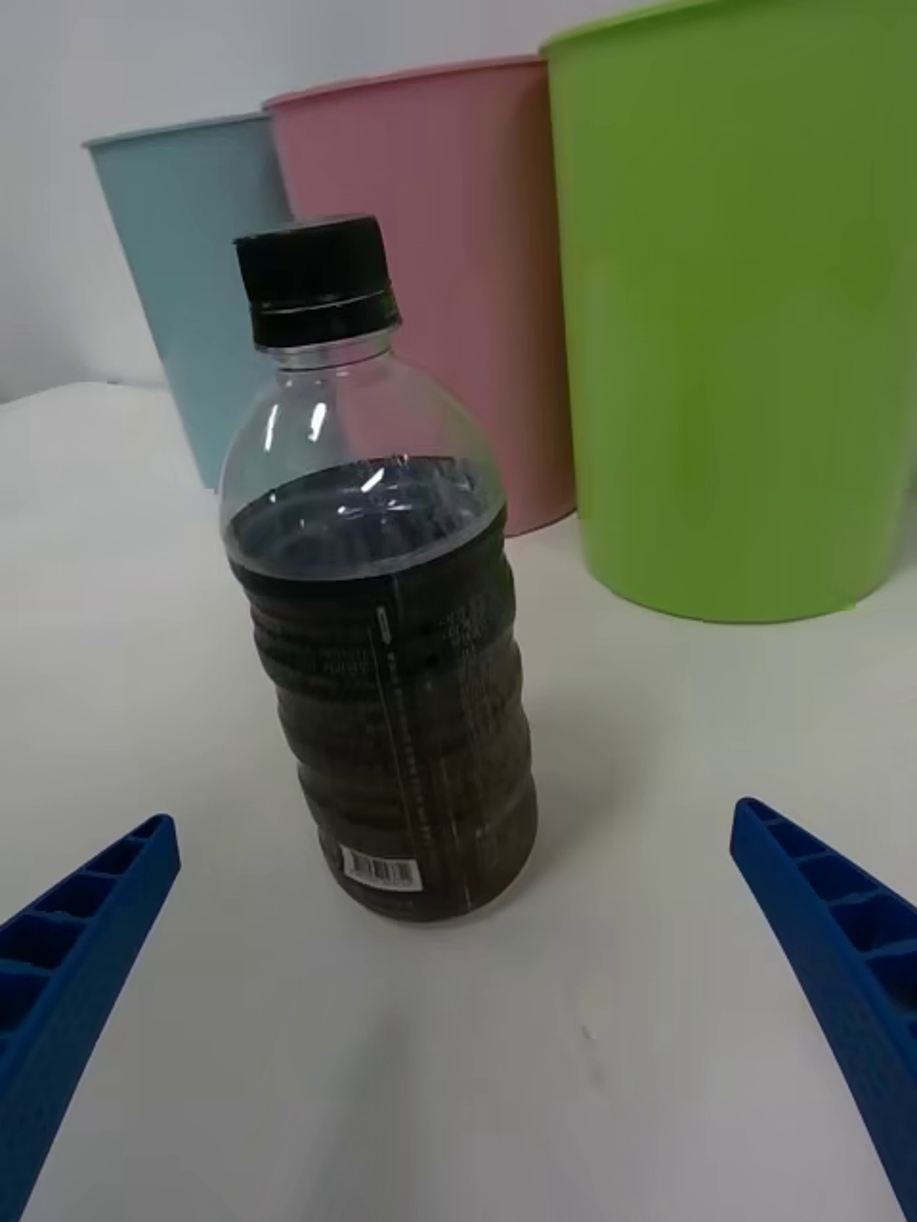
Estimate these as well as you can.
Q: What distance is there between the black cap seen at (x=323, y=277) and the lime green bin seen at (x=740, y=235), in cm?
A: 17.0cm.
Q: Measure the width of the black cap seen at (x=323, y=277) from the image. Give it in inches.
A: 1.1in.
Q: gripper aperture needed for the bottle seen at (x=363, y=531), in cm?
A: 6.1cm.
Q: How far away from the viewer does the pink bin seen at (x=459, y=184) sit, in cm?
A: 32.7cm.
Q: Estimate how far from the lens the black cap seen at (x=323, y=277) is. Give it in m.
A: 0.145m.
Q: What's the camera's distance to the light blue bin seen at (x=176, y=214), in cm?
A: 42.9cm.
